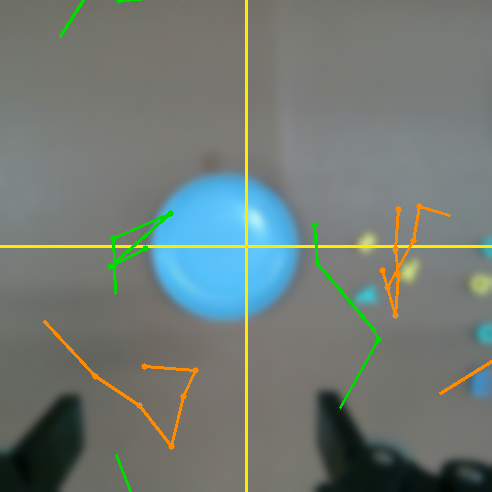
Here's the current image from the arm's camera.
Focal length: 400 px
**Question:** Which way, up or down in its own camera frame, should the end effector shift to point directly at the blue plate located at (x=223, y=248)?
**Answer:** up

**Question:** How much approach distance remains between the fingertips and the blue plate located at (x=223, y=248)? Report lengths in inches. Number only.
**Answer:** 16

